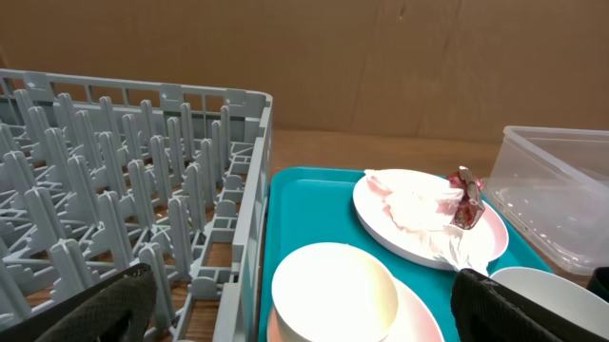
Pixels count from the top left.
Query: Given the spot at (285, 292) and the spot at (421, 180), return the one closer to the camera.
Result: The spot at (285, 292)
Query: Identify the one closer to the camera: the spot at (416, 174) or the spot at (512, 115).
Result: The spot at (416, 174)
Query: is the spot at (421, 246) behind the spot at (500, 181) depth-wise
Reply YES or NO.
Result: NO
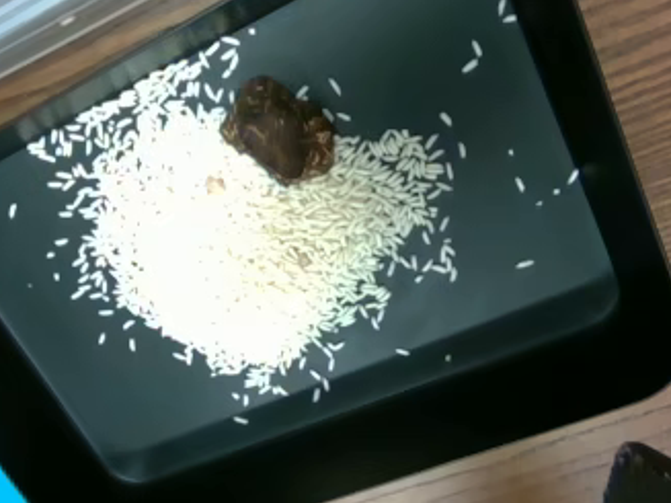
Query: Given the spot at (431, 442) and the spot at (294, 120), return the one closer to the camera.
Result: The spot at (294, 120)
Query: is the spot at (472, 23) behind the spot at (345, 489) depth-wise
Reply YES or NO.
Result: NO
